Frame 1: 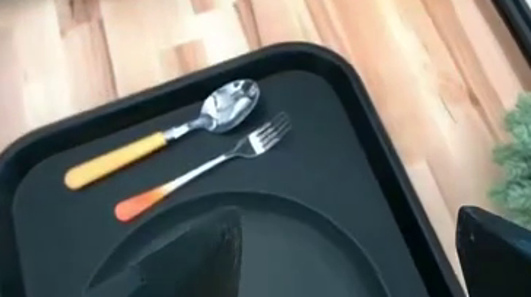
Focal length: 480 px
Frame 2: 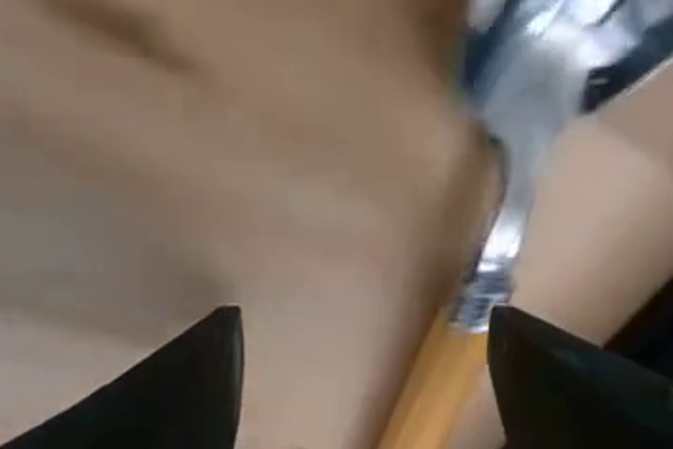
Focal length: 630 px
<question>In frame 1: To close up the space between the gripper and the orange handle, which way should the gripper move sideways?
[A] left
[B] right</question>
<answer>[A] left</answer>
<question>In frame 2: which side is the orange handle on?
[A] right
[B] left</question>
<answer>[A] right</answer>
